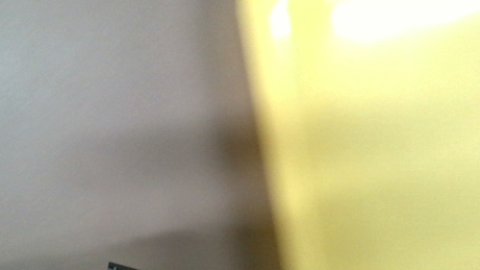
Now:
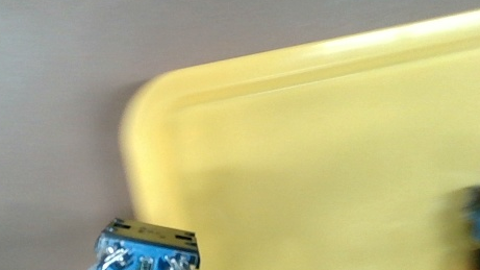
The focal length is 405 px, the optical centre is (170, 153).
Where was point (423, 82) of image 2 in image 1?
out of view
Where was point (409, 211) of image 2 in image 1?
out of view
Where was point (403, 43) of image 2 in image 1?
out of view
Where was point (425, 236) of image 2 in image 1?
out of view
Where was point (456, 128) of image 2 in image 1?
out of view
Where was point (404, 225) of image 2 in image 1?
out of view
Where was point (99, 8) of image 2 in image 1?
out of view
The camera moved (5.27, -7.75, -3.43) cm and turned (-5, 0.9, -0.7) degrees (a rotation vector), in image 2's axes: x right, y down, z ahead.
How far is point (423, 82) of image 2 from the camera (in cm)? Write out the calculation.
In image 1: out of view, so can't triangulate
Estimated depth ≈ 25.4 cm
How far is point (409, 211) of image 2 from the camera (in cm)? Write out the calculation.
In image 1: out of view, so can't triangulate
Estimated depth ≈ 27.2 cm
